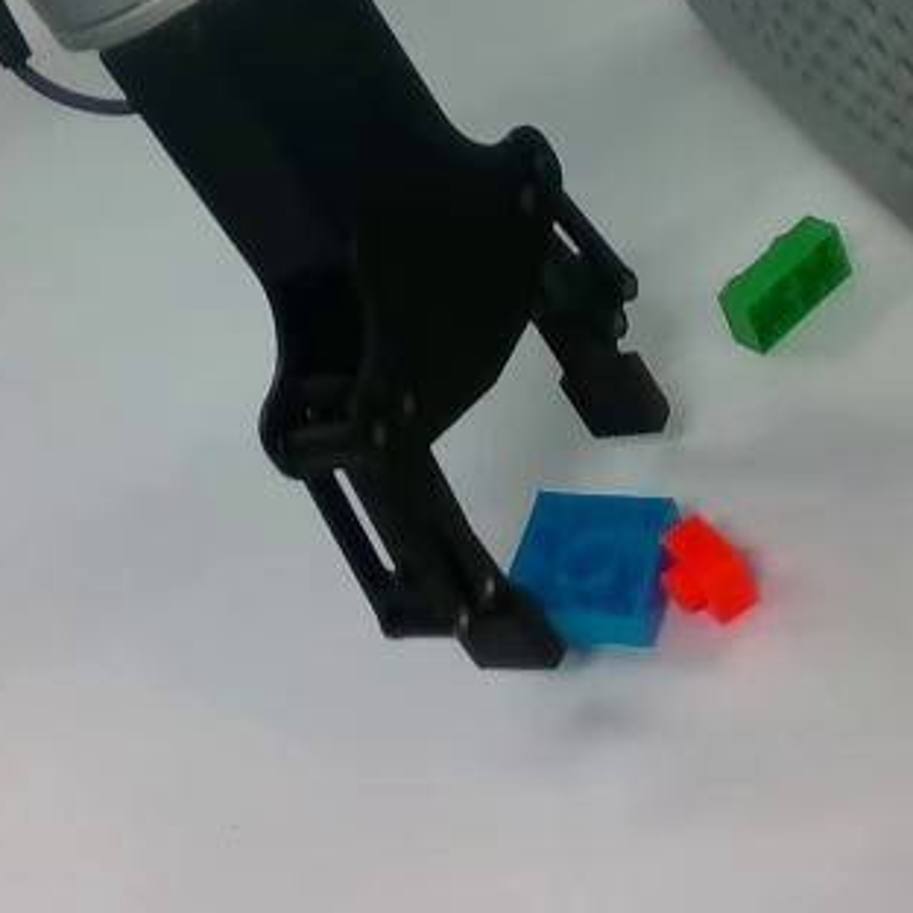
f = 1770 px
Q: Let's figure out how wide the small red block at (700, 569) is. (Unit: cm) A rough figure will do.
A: 2cm.
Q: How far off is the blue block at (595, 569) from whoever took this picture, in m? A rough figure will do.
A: 0.37m.
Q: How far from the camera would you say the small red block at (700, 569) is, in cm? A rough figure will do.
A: 36cm.
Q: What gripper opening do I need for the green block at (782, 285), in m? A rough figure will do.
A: 0.02m.
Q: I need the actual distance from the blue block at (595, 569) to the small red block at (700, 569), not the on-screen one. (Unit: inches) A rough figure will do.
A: 1in.
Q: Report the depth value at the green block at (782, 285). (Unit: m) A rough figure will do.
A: 0.41m.
